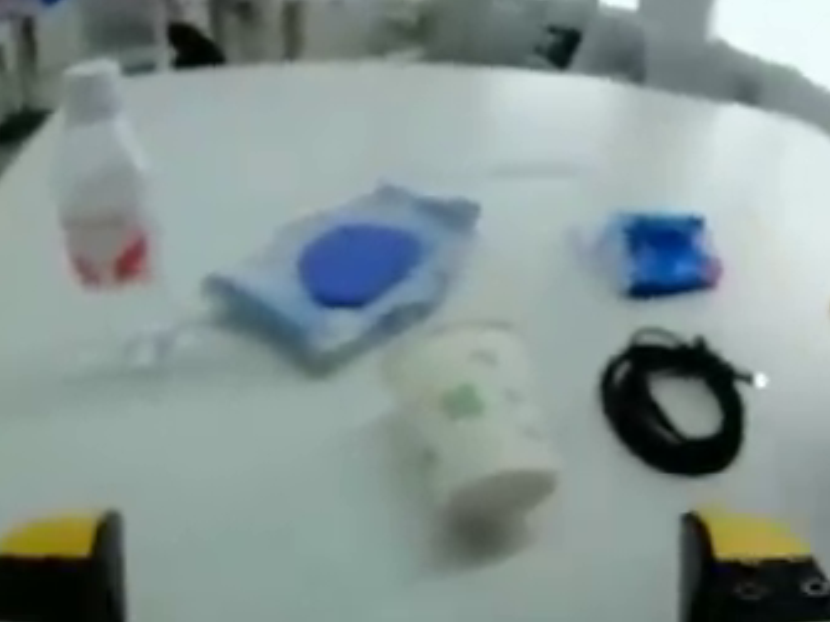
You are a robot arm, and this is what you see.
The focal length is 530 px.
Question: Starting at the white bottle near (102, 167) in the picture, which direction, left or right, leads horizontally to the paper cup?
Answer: Right.

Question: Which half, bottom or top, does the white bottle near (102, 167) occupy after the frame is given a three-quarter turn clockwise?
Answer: Bottom.

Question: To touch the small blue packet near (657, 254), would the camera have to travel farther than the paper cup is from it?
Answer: Yes.

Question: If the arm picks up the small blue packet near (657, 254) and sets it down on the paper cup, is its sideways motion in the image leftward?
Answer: Yes.

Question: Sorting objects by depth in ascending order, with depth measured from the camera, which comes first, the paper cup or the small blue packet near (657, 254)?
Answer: The paper cup.

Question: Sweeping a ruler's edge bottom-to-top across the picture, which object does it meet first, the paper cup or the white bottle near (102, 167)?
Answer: The paper cup.

